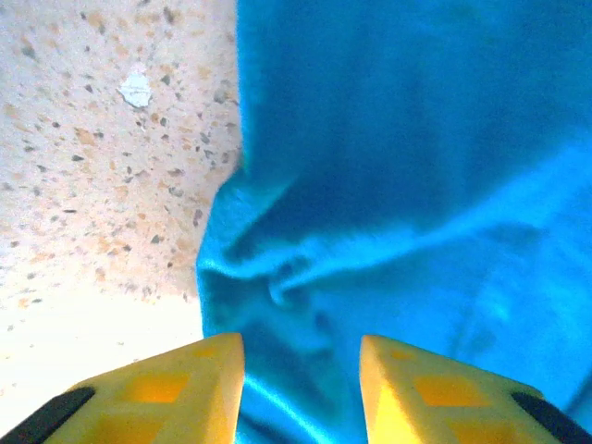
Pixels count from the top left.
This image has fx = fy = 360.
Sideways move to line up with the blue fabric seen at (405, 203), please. right by 29 mm
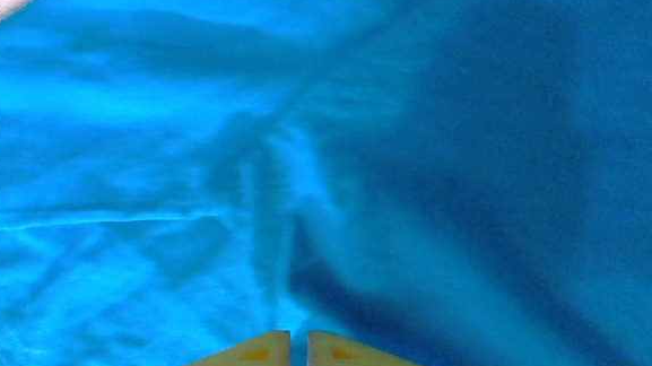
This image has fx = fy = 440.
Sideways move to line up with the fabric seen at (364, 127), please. right by 19 mm
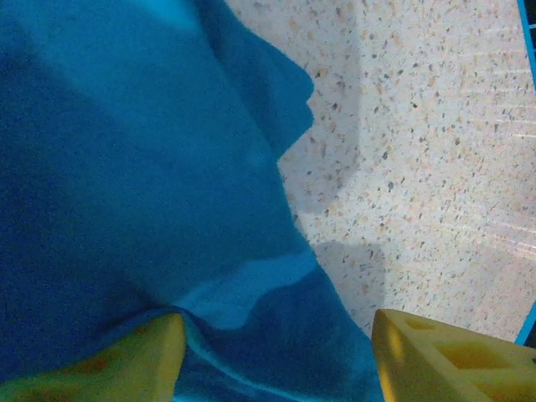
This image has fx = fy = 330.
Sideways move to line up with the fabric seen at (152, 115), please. left by 29 mm
